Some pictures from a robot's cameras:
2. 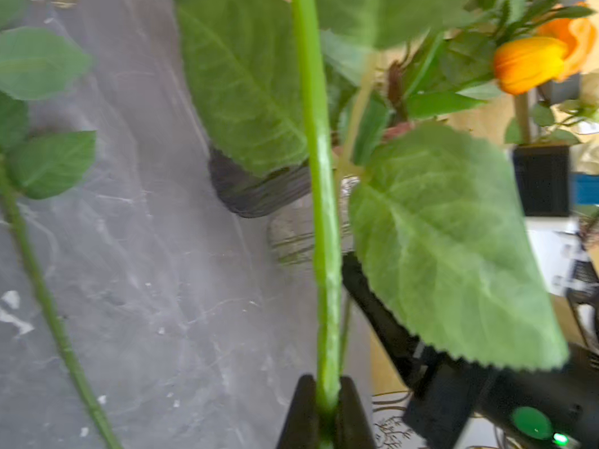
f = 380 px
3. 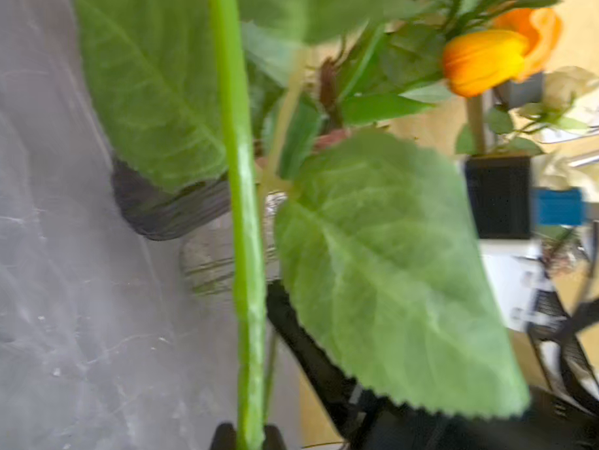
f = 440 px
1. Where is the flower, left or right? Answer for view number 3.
right
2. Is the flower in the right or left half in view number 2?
right
